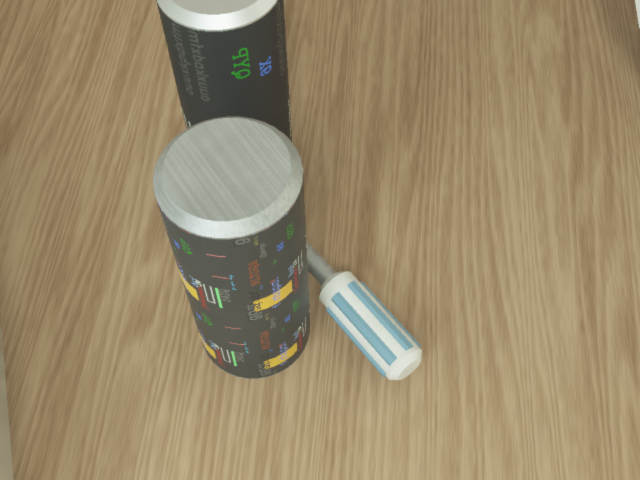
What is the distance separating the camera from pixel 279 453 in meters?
0.366

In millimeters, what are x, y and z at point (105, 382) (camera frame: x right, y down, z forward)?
(-102, 68, 385)

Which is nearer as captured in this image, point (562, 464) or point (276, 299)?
point (276, 299)

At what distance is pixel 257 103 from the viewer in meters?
0.368

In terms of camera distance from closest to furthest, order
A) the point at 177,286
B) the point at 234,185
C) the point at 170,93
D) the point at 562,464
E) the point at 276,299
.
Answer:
the point at 234,185 < the point at 276,299 < the point at 562,464 < the point at 177,286 < the point at 170,93

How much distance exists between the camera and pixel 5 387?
383 mm

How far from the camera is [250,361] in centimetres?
36.3

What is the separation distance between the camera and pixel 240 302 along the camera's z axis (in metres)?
0.313

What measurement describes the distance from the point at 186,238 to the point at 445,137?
0.222 meters

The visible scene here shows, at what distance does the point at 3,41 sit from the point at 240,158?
29.0 cm

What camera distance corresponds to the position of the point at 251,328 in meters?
0.334

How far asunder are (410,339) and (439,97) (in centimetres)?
16.6

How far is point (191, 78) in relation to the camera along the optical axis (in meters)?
0.354

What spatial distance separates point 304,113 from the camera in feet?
1.542

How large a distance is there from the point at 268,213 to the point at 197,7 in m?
0.103

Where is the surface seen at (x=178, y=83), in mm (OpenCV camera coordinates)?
(-64, -71, 369)

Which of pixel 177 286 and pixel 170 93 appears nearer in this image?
pixel 177 286
